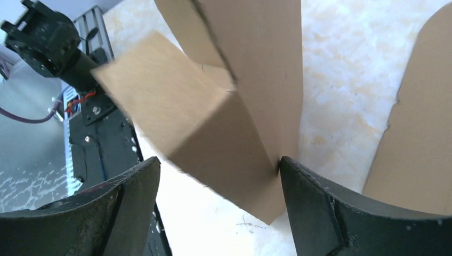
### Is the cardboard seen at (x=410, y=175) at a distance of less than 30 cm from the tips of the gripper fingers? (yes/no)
yes

